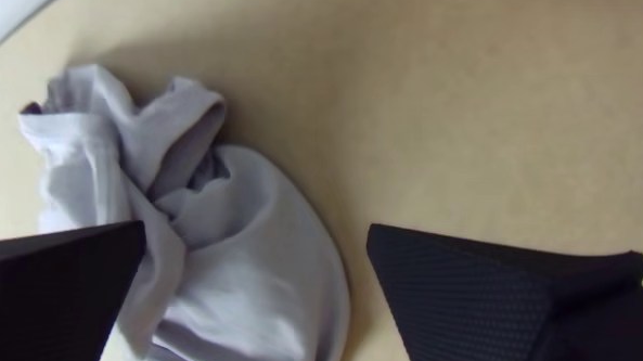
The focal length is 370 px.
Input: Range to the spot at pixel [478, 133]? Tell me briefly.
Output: The depth of the spot at pixel [478, 133] is 198 mm.
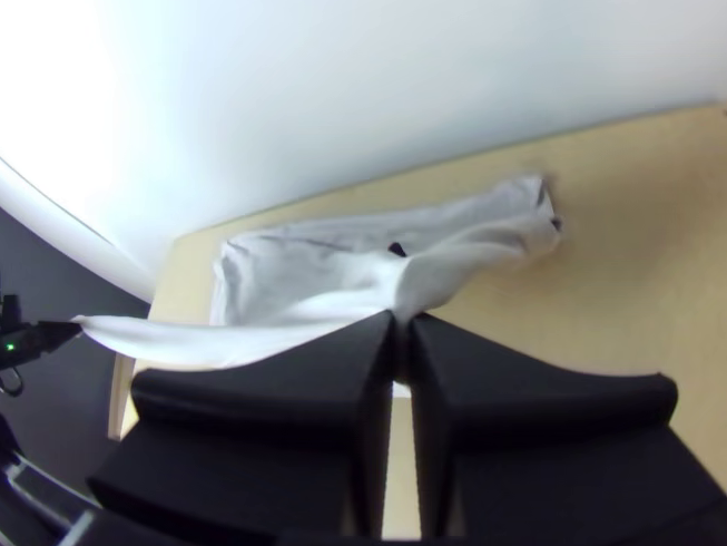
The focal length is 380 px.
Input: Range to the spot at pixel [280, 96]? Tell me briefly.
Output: The depth of the spot at pixel [280, 96] is 496 mm.
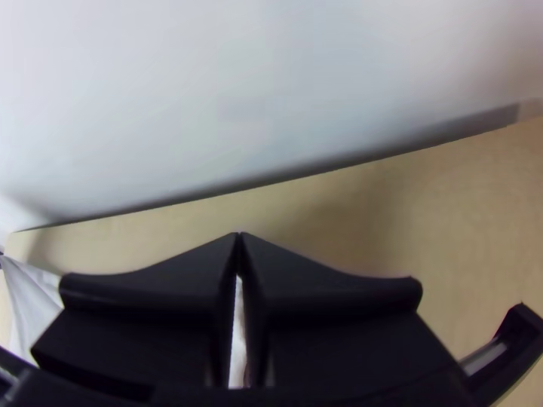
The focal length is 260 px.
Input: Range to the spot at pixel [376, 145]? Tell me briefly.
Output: The depth of the spot at pixel [376, 145] is 261 mm.
